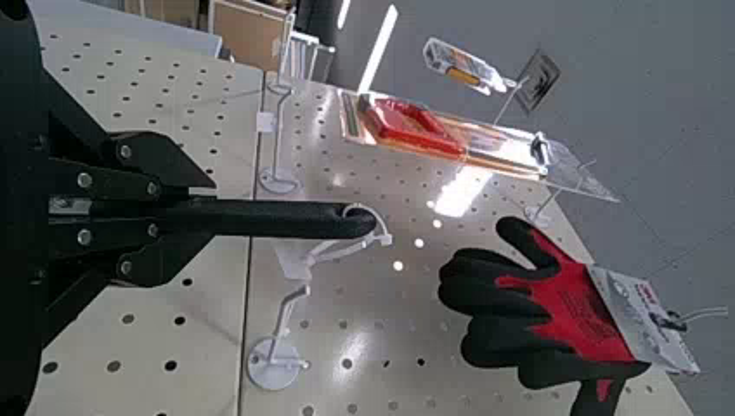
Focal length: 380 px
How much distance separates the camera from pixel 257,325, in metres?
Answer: It's roughly 0.255 m from the lens.
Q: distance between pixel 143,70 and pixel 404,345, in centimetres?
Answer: roughly 39.2 cm
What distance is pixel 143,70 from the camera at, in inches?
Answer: About 15.9 in from the camera.
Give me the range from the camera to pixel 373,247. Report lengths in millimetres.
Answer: That's 344 mm.
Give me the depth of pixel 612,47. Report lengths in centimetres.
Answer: Close to 156.1 cm.
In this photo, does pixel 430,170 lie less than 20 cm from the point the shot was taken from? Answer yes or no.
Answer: No
